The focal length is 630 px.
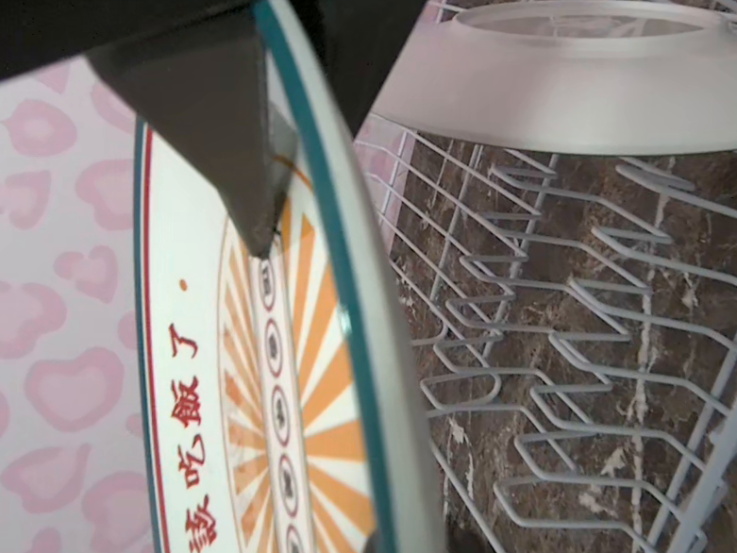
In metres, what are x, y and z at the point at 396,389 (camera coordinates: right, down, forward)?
(0.003, 0.010, 0.066)

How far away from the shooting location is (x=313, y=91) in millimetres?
76

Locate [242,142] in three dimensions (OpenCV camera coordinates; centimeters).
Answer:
(-2.0, -2.1, 10.4)

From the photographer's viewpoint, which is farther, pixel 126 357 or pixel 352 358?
pixel 126 357

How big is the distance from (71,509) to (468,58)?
21.23 inches

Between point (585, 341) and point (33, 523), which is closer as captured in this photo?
point (585, 341)

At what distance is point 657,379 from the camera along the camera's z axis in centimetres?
32.6

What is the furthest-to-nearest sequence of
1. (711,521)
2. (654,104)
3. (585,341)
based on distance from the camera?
(585,341) → (711,521) → (654,104)

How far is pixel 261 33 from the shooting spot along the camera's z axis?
0.08 m

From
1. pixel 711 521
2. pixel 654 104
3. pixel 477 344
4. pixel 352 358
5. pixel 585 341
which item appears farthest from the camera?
pixel 477 344

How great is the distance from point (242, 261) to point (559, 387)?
0.27 meters

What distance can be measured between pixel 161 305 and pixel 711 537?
0.868 feet

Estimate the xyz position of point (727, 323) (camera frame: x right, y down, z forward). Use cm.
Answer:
(17.3, 2.0, 29.4)

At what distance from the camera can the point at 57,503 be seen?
1.935 ft

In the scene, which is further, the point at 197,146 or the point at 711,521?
the point at 711,521

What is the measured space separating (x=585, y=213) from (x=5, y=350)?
45.5 cm

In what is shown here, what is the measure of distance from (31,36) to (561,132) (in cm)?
15.2

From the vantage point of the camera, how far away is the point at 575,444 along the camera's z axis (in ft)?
1.25

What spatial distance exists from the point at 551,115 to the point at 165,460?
16.7 centimetres

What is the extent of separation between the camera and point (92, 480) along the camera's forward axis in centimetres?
59.6

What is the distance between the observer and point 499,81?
0.665 ft

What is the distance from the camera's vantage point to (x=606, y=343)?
36.2 cm

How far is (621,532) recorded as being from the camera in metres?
0.35
